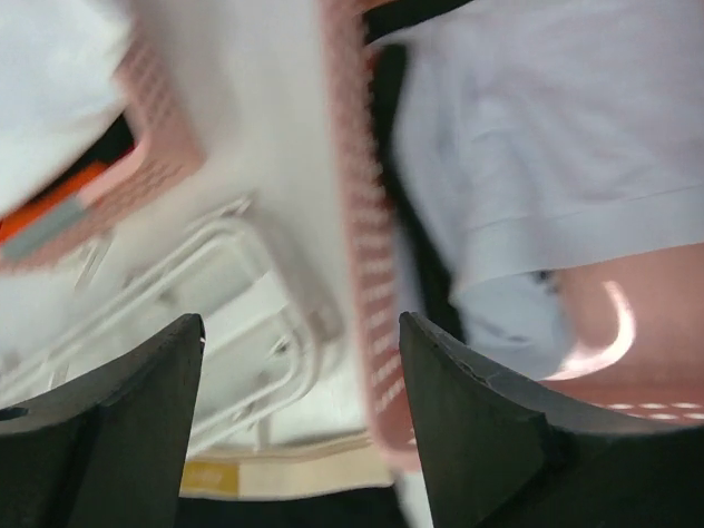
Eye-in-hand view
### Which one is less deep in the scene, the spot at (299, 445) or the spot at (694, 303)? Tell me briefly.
Going with the spot at (694, 303).

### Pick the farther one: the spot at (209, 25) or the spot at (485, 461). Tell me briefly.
The spot at (209, 25).

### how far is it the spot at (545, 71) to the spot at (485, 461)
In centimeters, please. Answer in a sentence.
The distance is about 27.7 cm.

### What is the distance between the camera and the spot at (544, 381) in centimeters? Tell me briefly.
Around 30.2 cm.

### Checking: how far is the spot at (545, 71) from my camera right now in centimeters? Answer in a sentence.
It's roughly 29.8 cm from the lens.

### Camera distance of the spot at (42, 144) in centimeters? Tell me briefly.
Approximately 32.6 cm.

